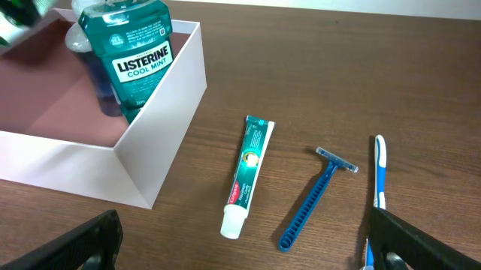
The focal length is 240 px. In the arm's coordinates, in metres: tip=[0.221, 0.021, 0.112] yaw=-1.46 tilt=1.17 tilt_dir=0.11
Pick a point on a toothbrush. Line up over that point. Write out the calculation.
Toothbrush: pixel (379, 143)
Where the gripper would land: below the image
Gap right in the image ≈ 0.157 m
Gap up in the image ≈ 0.137 m
Image right, in the arm's axes = (cos(yaw), sin(yaw)) = (cos(-1.46), sin(-1.46)) = (0.111, -0.994)
Image up, in the arm's axes = (-sin(yaw), cos(yaw)) = (0.994, 0.111)
Move = gap right × image right + gap up × image up = 0.157 × (0.111, -0.994) + 0.137 × (0.994, 0.111) = (0.154, -0.141) m
Target = tip + move = (0.221, 0.021) + (0.154, -0.141) = (0.375, -0.120) m
Length of the move = √(0.154² + (-0.141)²) = 0.209 m
Already lined up (within 0.02 m)? 0.209 ≥ 0.02, so no
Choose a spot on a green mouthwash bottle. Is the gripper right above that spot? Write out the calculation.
Green mouthwash bottle: pixel (125, 25)
Where the gripper would land: below the image
Gap right in the image ≈ -0.097 m
Gap up in the image ≈ 0.167 m
Image right, in the arm's axes = (cos(yaw), sin(yaw)) = (cos(-1.46), sin(-1.46)) = (0.111, -0.994)
Image up, in the arm's axes = (-sin(yaw), cos(yaw)) = (0.994, 0.111)
Move = gap right × image right + gap up × image up = -0.097 × (0.111, -0.994) + 0.167 × (0.994, 0.111) = (0.155, 0.115) m
Target = tip + move = (0.221, 0.021) + (0.155, 0.115) = (0.376, 0.136) m
Length of the move = √(0.155² + 0.115²) = 0.193 m
Lined up (within 0.02 m)? 0.193 ≥ 0.02, so no
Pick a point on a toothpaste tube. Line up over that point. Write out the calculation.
Toothpaste tube: pixel (259, 127)
Where the gripper would land: below the image
Gap right in the image ≈ 0.025 m
Gap up in the image ≈ 0.158 m
Image right, in the arm's axes = (cos(yaw), sin(yaw)) = (cos(-1.46), sin(-1.46)) = (0.111, -0.994)
Image up, in the arm's axes = (-sin(yaw), cos(yaw)) = (0.994, 0.111)
Move = gap right × image right + gap up × image up = 0.025 × (0.111, -0.994) + 0.158 × (0.994, 0.111) = (0.160, -0.007) m
Target = tip + move = (0.221, 0.021) + (0.160, -0.007) = (0.381, 0.014) m
Length of the move = √(0.160² + (-0.007)²) = 0.160 m
Already lined up (within 0.02 m)? 0.160 ≥ 0.02, so no
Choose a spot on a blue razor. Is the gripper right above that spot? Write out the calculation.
Blue razor: pixel (338, 162)
Where the gripper would land: below the image
Gap right in the image ≈ 0.104 m
Gap up in the image ≈ 0.111 m
Image right, in the arm's axes = (cos(yaw), sin(yaw)) = (cos(-1.46), sin(-1.46)) = (0.111, -0.994)
Image up, in the arm's axes = (-sin(yaw), cos(yaw)) = (0.994, 0.111)
Move = gap right × image right + gap up × image up = 0.104 × (0.111, -0.994) + 0.111 × (0.994, 0.111) = (0.122, -0.091) m
Target = tip + move = (0.221, 0.021) + (0.122, -0.091) = (0.343, -0.070) m
Length of the move = √(0.122² + (-0.091)²) = 0.152 m
Lined up (within 0.02 m)? 0.152 ≥ 0.02, so no
